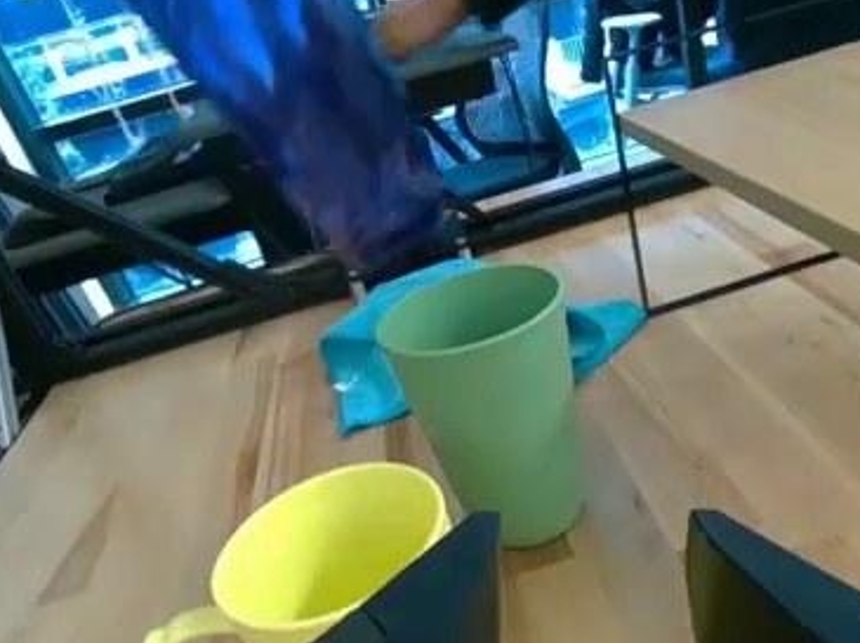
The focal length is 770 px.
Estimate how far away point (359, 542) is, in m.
0.32
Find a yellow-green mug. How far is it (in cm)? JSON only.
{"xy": [333, 538], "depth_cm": 31.7}
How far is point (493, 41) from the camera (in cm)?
103.5
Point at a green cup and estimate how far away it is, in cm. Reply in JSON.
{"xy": [488, 411], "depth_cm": 32.6}
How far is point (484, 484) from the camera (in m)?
0.36
